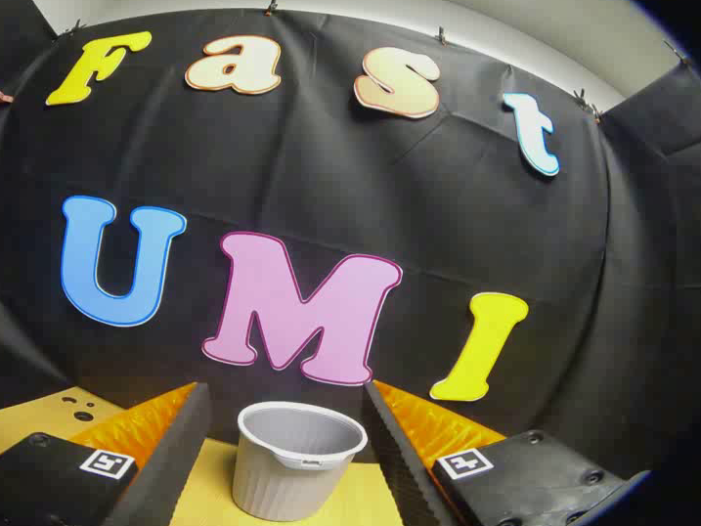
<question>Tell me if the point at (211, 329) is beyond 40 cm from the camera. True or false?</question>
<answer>true</answer>
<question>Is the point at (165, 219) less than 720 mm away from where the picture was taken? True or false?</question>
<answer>true</answer>
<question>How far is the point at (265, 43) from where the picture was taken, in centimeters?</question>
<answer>49.9 cm</answer>
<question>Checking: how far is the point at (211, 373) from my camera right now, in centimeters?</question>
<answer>55.9 cm</answer>
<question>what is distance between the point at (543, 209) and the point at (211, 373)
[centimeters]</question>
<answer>83.6 cm</answer>
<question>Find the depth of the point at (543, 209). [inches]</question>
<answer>24.5 in</answer>
